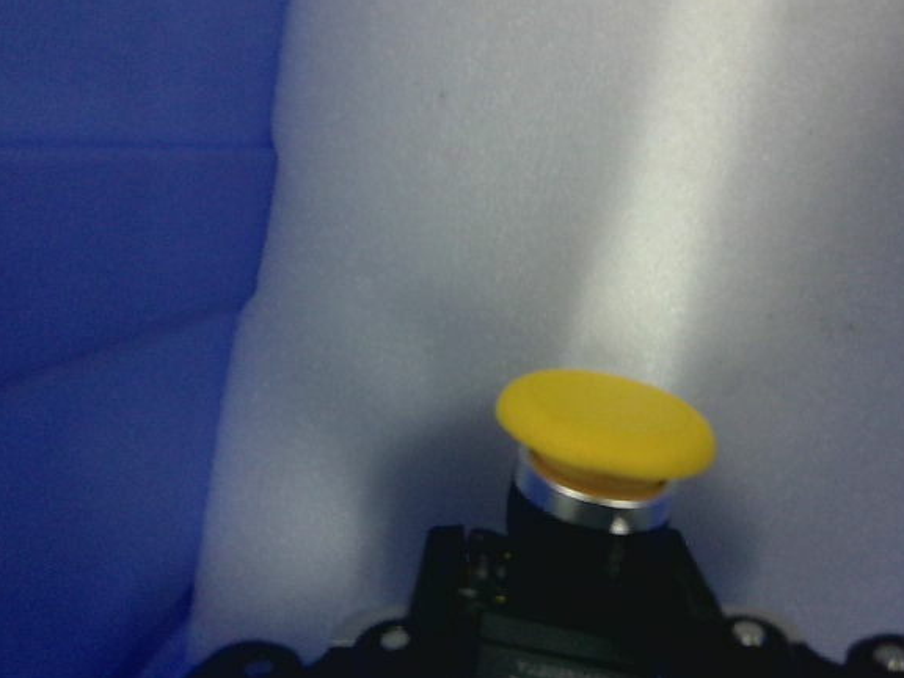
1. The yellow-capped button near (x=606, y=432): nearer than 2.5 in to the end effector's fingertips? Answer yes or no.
yes
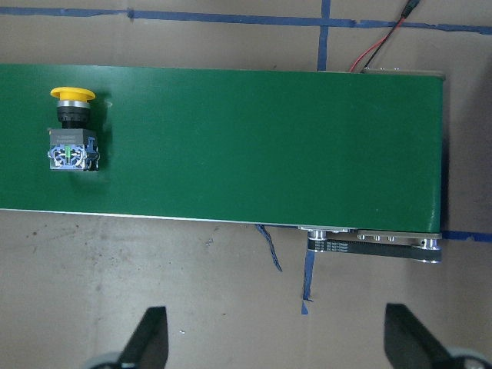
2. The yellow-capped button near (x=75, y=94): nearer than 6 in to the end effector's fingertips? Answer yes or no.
no
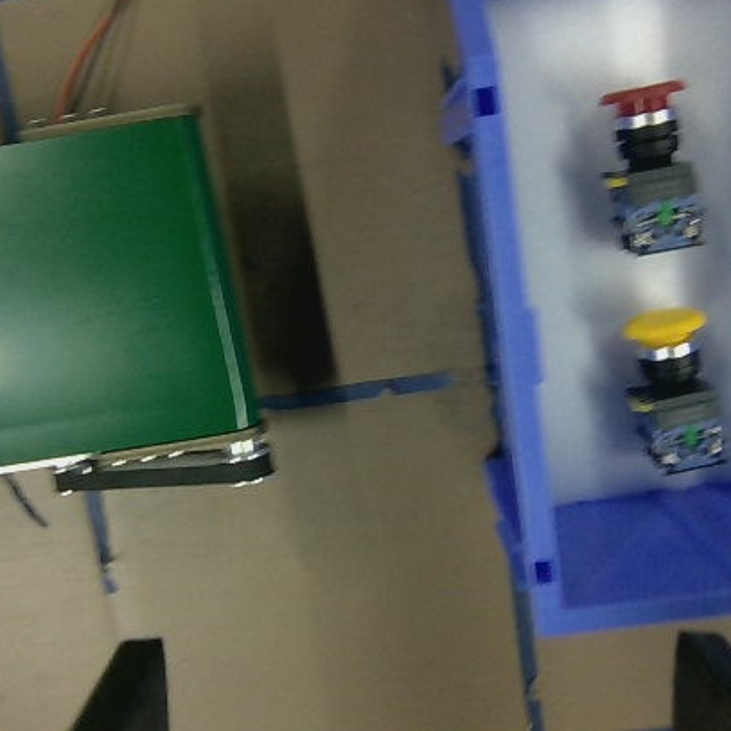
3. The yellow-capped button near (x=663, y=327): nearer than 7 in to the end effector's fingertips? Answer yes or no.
no
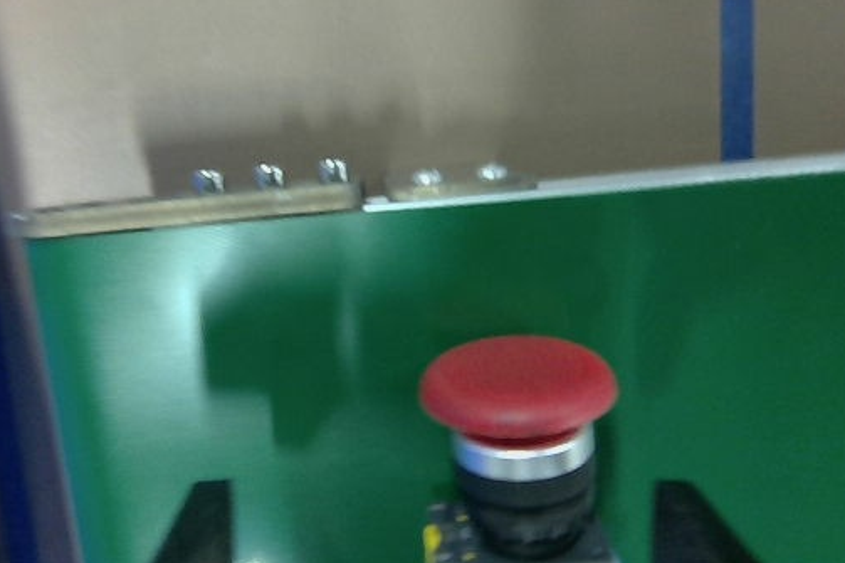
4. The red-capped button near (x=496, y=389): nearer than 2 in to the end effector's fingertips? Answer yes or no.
yes
